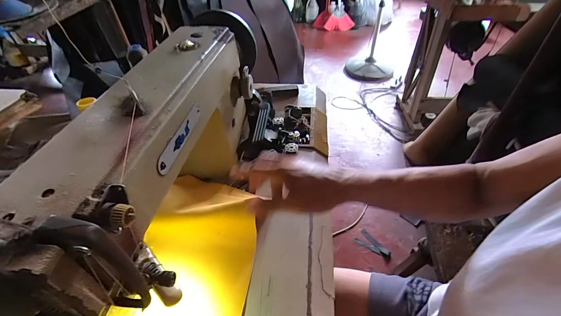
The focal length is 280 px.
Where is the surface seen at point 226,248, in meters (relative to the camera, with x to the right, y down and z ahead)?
(-0.074, 0.124, 0.380)

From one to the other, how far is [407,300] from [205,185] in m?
0.393

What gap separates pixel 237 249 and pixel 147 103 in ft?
0.721

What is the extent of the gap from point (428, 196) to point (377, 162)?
1333 mm

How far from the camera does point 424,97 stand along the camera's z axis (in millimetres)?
1727

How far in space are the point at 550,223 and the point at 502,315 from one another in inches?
3.73

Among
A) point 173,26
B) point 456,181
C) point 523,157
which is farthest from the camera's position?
point 173,26

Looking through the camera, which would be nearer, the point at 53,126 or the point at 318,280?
the point at 318,280

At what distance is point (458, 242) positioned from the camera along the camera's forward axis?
0.703 metres

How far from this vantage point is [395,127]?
1902 mm

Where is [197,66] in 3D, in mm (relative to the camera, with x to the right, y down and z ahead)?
(-102, -114, 343)

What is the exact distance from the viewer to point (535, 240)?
0.254 meters

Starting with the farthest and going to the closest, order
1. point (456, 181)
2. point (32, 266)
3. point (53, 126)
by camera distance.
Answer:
point (53, 126), point (456, 181), point (32, 266)

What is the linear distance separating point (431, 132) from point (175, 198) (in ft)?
4.620

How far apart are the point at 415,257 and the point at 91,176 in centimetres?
90.1

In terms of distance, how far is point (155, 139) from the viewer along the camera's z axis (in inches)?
9.69

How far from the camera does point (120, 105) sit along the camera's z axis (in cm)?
26.5

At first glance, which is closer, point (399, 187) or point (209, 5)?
point (399, 187)

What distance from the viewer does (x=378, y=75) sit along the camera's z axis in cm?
242.7

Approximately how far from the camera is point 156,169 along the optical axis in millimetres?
245

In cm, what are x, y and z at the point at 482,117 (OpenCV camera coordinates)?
(66.6, -13.2, 91.0)

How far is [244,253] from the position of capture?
373mm

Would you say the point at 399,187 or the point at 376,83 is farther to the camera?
the point at 376,83
